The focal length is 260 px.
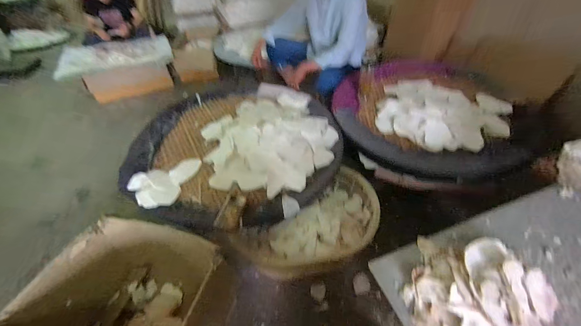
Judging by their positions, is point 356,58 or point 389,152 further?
point 356,58

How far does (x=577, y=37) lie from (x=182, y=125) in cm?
188.9

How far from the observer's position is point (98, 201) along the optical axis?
156.0 cm

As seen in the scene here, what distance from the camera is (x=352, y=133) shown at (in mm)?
1171

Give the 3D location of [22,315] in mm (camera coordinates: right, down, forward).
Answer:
(-767, 439, 750)

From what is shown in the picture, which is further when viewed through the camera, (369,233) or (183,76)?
(183,76)

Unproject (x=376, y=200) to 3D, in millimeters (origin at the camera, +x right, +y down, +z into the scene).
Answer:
(331, 144, 1002)

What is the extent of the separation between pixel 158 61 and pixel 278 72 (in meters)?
1.03

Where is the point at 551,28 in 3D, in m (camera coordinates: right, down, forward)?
(1.279, -0.661, 1.285)

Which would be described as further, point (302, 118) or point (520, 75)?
point (520, 75)

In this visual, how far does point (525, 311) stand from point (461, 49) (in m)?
1.68

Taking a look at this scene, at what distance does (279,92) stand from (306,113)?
9.26 inches

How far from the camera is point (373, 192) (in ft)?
3.35

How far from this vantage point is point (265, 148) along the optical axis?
39.31 inches

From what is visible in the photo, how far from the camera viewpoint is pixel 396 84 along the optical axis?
1350 mm

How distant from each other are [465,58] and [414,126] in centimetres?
99.5

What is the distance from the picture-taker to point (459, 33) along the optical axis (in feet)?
5.28

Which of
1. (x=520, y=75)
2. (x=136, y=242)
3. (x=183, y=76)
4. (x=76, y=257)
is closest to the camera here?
(x=76, y=257)

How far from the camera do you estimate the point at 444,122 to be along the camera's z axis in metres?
1.03

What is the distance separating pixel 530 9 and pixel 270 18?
1809 millimetres

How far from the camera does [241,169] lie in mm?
1003

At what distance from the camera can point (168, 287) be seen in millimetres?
1035

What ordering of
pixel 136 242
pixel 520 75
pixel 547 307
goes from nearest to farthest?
1. pixel 547 307
2. pixel 136 242
3. pixel 520 75
